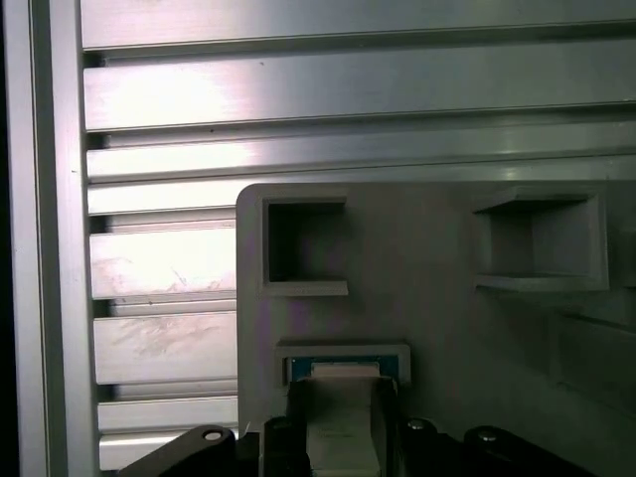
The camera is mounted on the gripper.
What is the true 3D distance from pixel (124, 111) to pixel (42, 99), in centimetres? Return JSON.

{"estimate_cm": 4.0}

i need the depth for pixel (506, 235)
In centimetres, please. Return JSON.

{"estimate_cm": 17.9}

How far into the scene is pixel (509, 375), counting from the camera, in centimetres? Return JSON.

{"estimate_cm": 17.7}

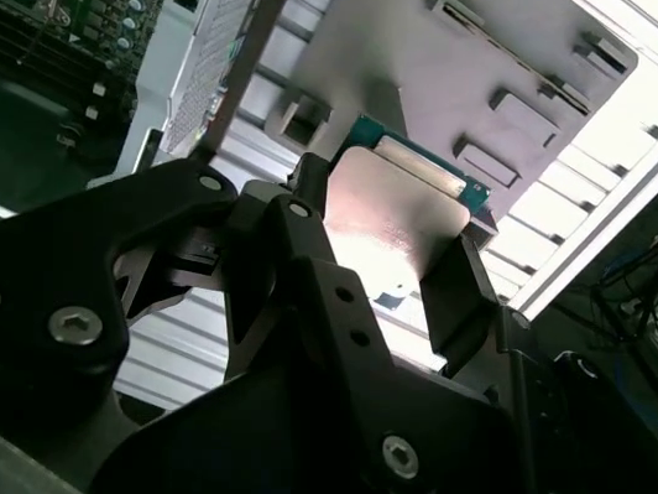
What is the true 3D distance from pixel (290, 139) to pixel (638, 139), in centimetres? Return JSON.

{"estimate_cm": 28.7}

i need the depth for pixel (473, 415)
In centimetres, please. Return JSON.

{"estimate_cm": 8.2}

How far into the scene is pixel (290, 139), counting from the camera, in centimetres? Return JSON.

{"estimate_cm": 36.9}

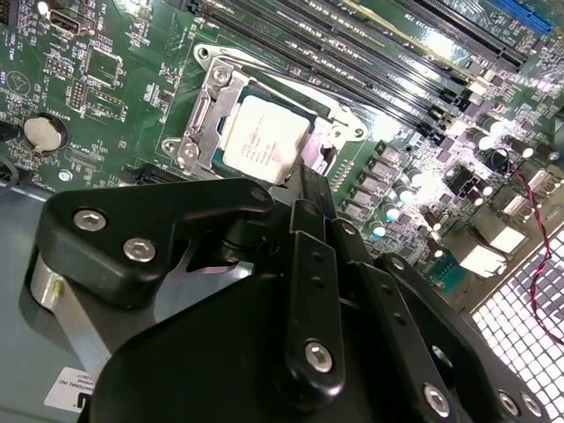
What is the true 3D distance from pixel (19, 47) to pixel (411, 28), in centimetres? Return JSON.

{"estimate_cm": 19.9}

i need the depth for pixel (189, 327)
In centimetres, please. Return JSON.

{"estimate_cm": 6.5}

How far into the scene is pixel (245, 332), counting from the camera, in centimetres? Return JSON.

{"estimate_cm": 6.9}

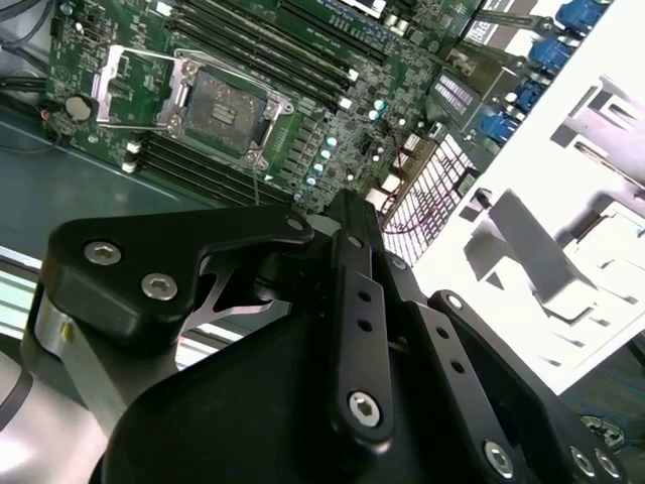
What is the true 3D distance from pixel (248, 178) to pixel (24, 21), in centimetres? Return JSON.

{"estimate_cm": 21.6}

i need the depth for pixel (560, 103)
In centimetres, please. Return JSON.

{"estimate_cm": 18.0}

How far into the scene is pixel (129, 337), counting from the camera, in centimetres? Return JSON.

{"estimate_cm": 6.8}

